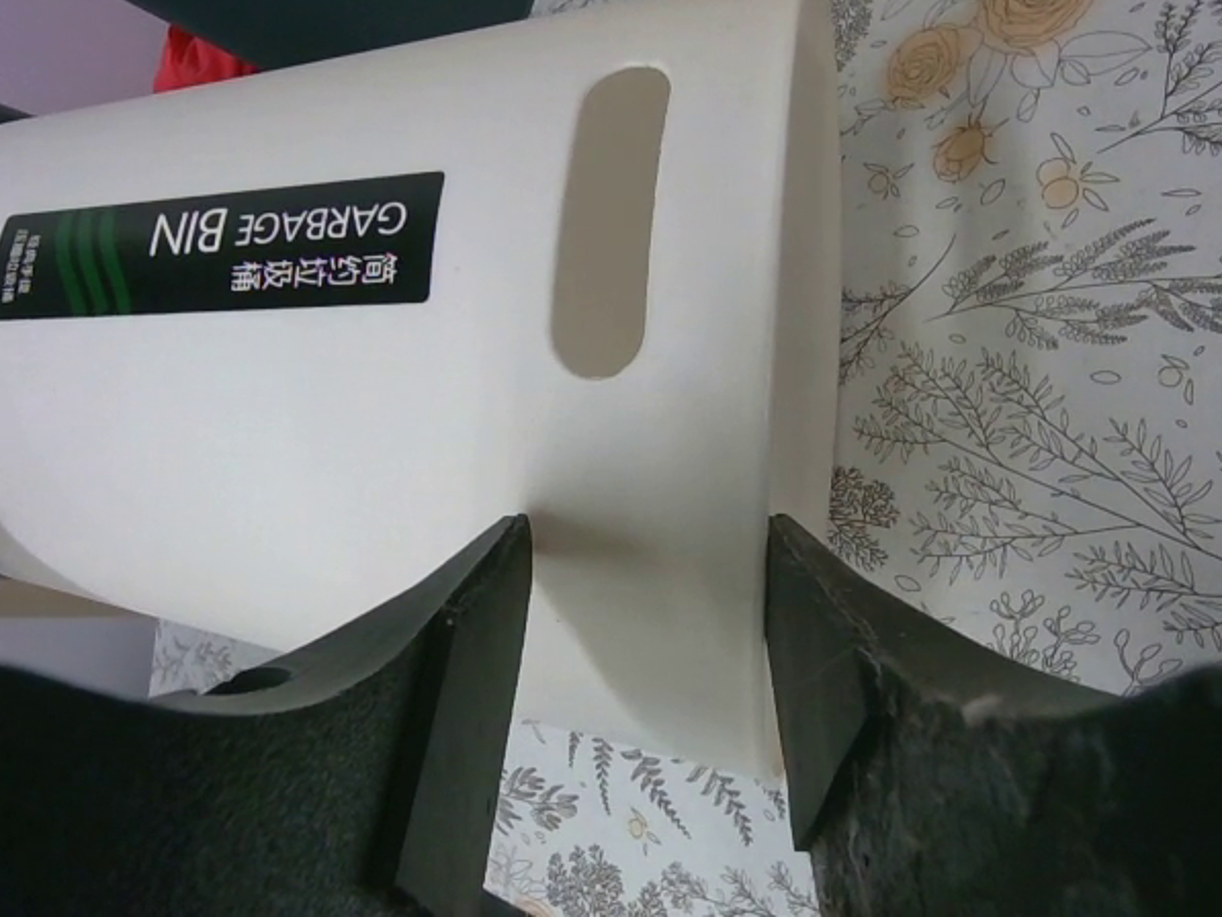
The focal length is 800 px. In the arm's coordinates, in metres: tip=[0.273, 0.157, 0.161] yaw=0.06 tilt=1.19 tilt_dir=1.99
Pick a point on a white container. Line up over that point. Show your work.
White container: pixel (246, 475)
Spot straight below the gripper: (644, 535)
Offset right in the image: about -0.075 m
Offset up in the image: about 0.014 m
Image right, in the arm's axes = (cos(yaw), sin(yaw)) = (cos(0.06), sin(0.06)) = (0.998, 0.060)
Image up, in the arm's axes = (-sin(yaw), cos(yaw)) = (-0.060, 0.998)
Move = offset right * image right + offset up * image up = -0.075 * (0.998, 0.060) + 0.014 * (-0.060, 0.998) = (-0.076, 0.009) m
Target = tip + move = (0.273, 0.157) + (-0.076, 0.009) = (0.197, 0.166) m
Length of the move = sqrt((-0.076)^2 + 0.009^2) = 0.077 m
Lined up to begin with (within 0.02 m)? 0.077 >= 0.02, so no
